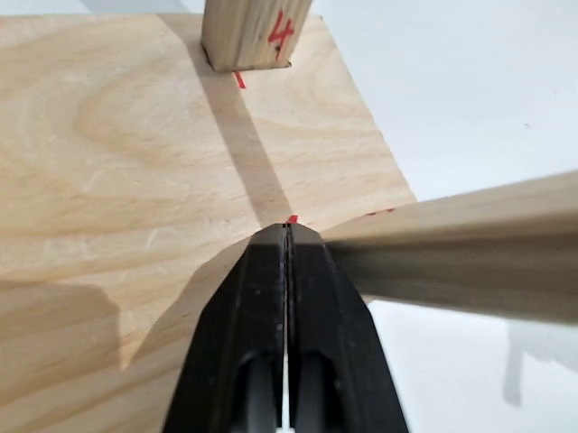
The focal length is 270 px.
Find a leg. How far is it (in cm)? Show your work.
Position in the image: (255, 32)
Endpoints: (201, 36), (299, 36)
Apparent size = 299 - 201 = 98 px
True size: about 4.7 cm
Distance from the camera = focal length * true size / apparent size = 270 * 4.7 / 98 = 12.9 cm
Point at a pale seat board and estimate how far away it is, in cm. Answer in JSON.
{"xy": [117, 152], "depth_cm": 10.1}
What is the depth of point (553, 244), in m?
0.053
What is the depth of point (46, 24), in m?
0.112
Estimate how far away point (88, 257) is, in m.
0.087
